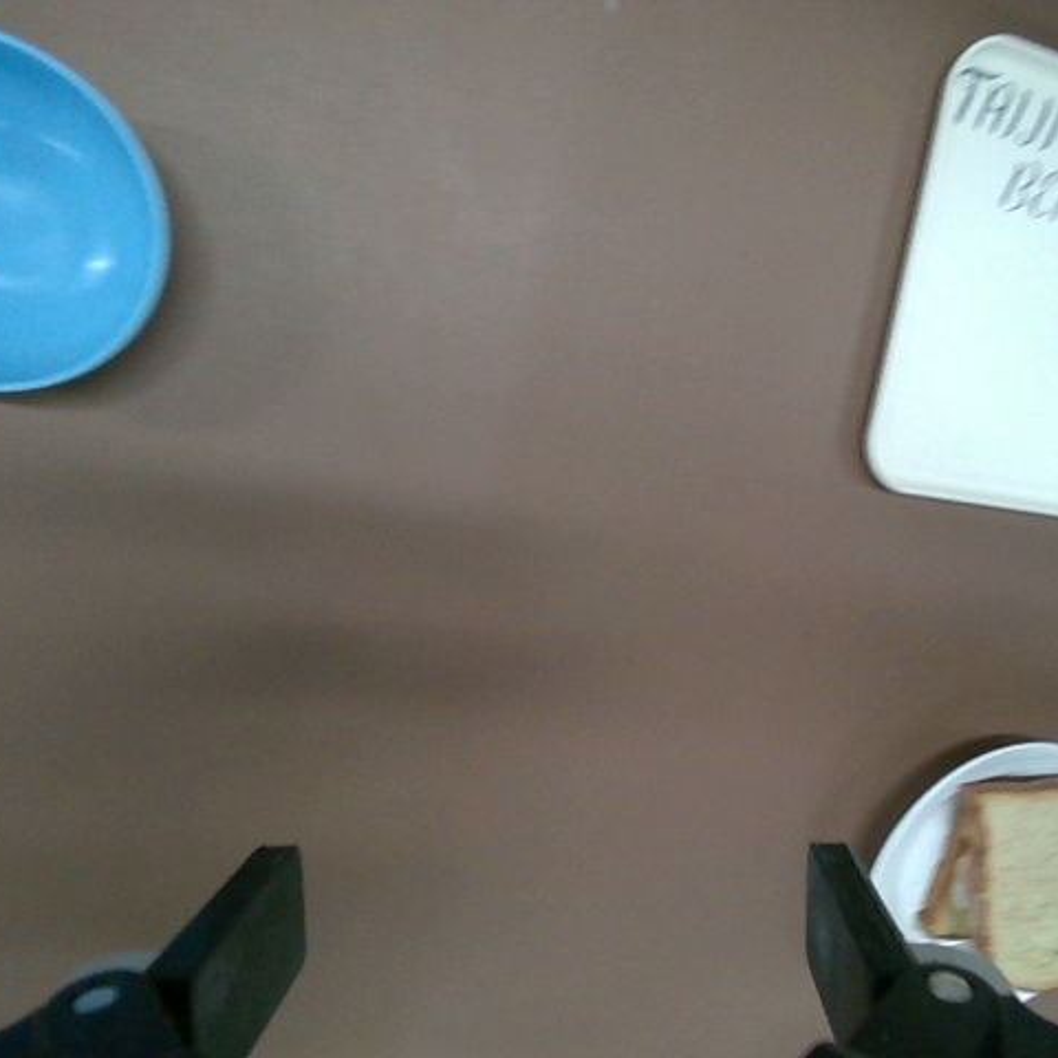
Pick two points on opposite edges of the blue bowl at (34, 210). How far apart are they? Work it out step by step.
Real size ≈ 12.9 cm
Edge pixels: (34, 49), (34, 386)
Size in pixels = 386 - 49 = 337 px
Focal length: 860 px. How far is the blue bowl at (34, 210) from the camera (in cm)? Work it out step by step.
Depth = focal length * real size / size in pixels = 860 * 12.9 / 337 = 32.9 cm
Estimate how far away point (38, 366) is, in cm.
36.1
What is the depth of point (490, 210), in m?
0.43
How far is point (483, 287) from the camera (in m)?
0.43
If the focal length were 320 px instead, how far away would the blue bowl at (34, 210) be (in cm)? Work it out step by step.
Depth = focal length * real size / size in pixels = 320 * 12.9 / 337 = 12.2 cm
